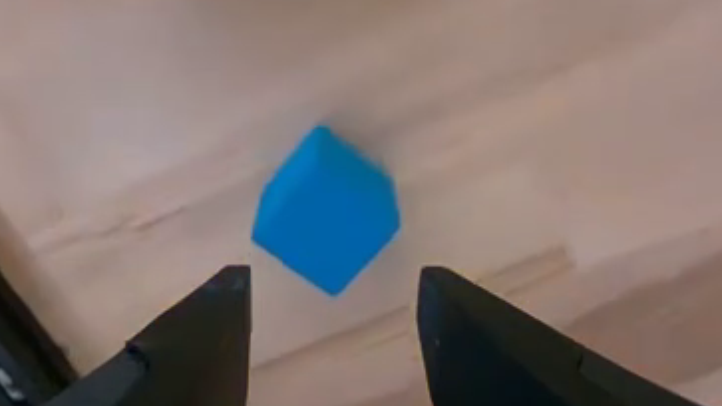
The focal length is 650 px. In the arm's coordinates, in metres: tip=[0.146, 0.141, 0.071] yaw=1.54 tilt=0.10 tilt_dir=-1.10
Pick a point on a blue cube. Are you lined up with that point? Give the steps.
Blue cube: pixel (329, 219)
Going straight down, the gripper lands at: (348, 160)
Gap right in the image ≈ -0.005 m
Gap up in the image ≈ -0.013 m
Image right, in the arm's axes = (cos(yaw), sin(yaw)) = (cos(1.54), sin(1.54)) = (0.031, 1.000)
Image up, in the arm's axes = (-sin(yaw), cos(yaw)) = (-1.000, 0.031)
Move = gap right * image right + gap up * image up = -0.005 * (0.031, 1.000) + (-0.013) * (-1.000, 0.031) = (0.013, -0.005) m
Target = tip + move = (0.146, 0.141) + (0.013, -0.005) = (0.159, 0.136) m
Length of the move = sqrt(0.013^2 + (-0.005)^2) = 0.014 m
Lined up (within 0.02 m)? 0.014 < 0.02, so yes
